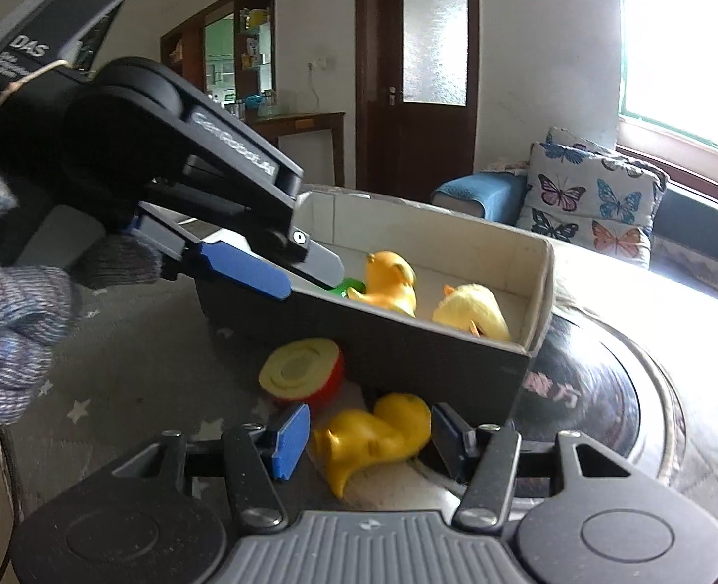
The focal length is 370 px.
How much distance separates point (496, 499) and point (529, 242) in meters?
0.303

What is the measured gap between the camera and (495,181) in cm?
139.8

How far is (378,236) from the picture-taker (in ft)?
1.320

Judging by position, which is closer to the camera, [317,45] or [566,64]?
[566,64]

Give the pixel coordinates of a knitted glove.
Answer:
(14, 325)

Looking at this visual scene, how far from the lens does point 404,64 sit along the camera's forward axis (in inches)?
86.40

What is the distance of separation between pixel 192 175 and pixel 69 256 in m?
0.061

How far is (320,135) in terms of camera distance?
2.528 meters

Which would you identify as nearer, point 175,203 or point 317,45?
point 175,203

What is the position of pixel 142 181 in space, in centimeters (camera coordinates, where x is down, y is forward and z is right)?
(-4.2, 11.5, -8.0)

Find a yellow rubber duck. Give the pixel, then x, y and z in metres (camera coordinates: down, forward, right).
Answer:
(375, 436), at (0.079, 0.191, 0.009)

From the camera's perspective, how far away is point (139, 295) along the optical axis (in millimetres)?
396

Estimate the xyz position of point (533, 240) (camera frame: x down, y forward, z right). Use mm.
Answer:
(-50, 313, 162)

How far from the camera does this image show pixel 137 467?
0.067 meters

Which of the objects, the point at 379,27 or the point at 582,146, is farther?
the point at 379,27

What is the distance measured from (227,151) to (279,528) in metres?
0.105

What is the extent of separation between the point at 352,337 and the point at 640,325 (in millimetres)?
329

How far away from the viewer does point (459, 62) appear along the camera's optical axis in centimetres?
198.9

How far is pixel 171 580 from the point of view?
0.035m
